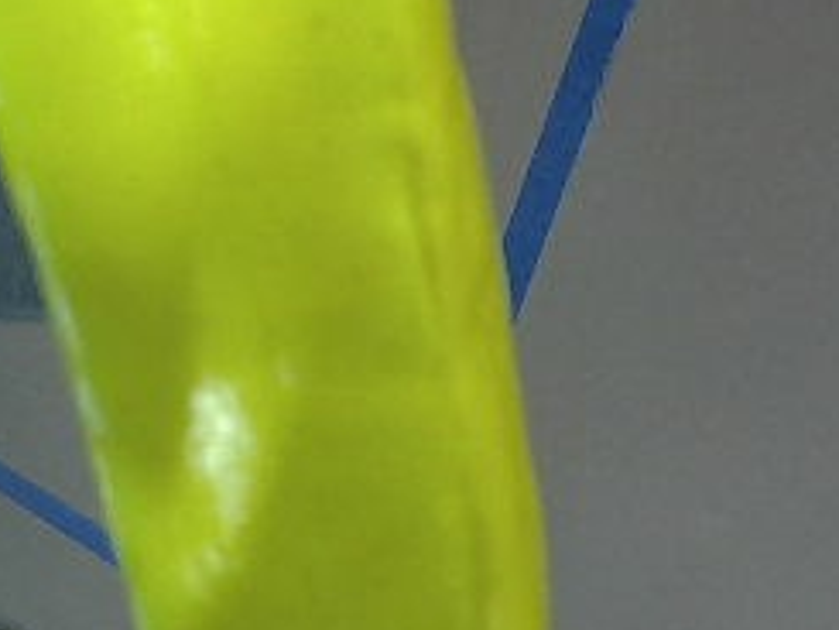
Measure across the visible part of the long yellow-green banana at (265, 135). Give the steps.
True size ≈ 3.5 cm
Edge pixels: (10, 182), (465, 99)
Apparent size = √((465 − 10)² + (182 − 99)²) = 463 px
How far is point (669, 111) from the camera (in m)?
0.35
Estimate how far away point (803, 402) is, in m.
0.35
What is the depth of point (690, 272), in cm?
35.8
